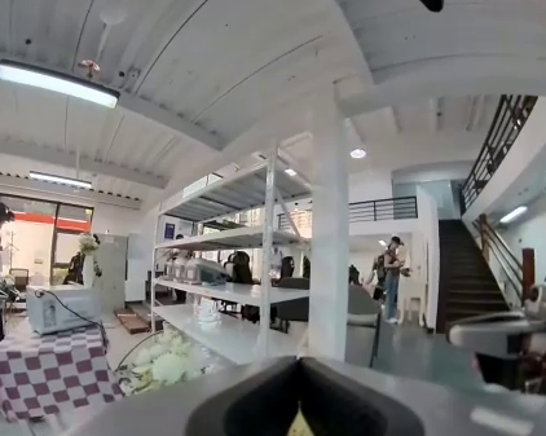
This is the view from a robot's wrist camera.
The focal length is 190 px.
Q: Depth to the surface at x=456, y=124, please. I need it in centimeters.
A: Somewhere near 466.4 centimeters.
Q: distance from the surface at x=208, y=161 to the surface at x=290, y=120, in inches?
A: About 54.9 inches, straight-line.
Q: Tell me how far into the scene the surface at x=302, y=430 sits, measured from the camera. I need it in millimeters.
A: Estimated at 342 millimeters.
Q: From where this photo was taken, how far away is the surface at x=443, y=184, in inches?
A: Roughly 244.2 inches.
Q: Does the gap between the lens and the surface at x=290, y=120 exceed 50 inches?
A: Yep
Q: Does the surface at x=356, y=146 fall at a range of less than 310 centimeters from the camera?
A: Nope
